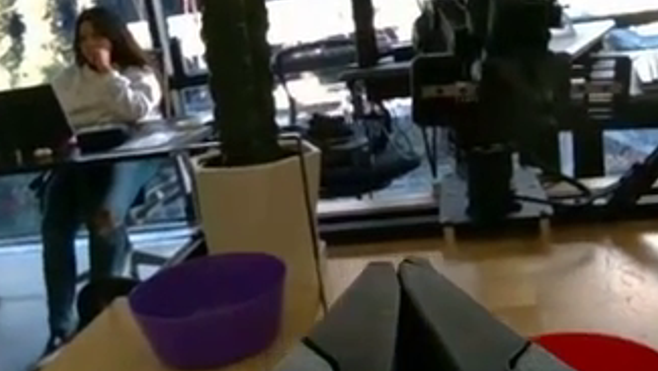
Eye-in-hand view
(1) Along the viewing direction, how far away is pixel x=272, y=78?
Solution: 65.9 centimetres
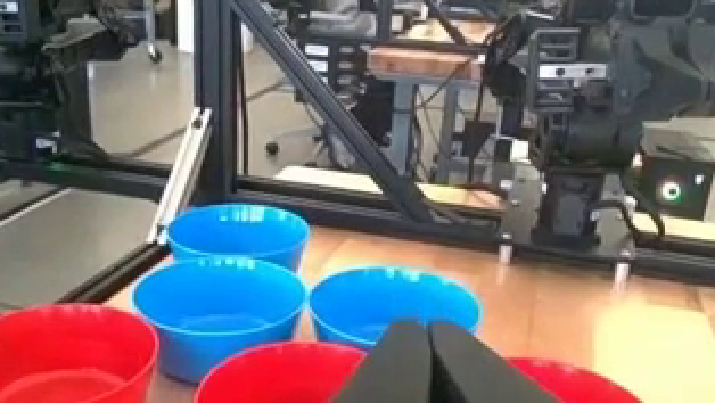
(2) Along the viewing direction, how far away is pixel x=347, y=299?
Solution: 54.8 centimetres
